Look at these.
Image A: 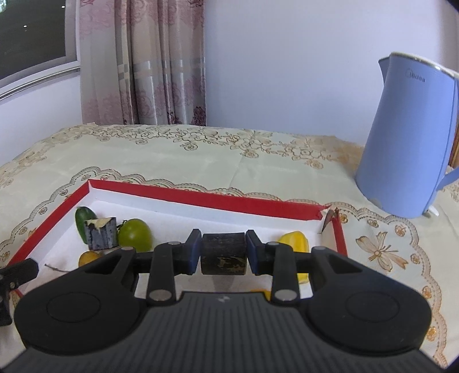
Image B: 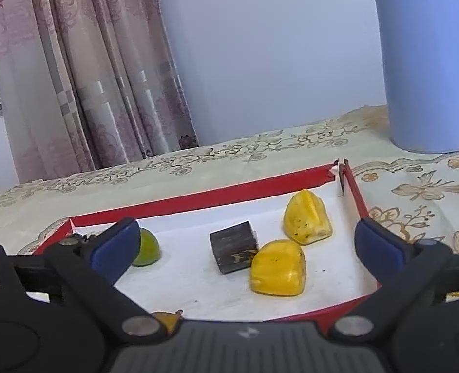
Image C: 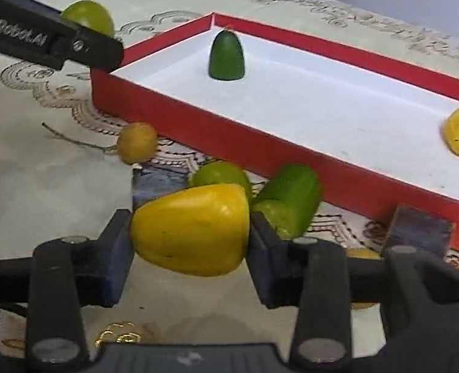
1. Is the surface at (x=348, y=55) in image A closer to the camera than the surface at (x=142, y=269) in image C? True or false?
false
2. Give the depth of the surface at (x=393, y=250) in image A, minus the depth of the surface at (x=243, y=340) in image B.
13.1 centimetres
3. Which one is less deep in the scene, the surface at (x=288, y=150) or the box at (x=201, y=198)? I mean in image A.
the box at (x=201, y=198)
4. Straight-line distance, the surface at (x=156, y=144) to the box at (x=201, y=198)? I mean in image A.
24.5 centimetres
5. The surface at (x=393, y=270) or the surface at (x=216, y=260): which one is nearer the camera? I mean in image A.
the surface at (x=216, y=260)
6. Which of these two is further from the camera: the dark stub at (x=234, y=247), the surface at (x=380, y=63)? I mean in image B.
the surface at (x=380, y=63)
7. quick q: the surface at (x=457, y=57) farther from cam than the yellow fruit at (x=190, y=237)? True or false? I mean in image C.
true
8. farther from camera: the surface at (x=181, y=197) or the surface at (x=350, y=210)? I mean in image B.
the surface at (x=181, y=197)
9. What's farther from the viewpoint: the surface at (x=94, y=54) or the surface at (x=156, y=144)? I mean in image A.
the surface at (x=94, y=54)
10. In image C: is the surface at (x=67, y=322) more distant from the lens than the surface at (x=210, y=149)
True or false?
false
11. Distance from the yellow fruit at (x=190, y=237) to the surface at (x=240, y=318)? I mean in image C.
9.3 centimetres
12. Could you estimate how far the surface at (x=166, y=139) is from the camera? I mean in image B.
126.7 centimetres
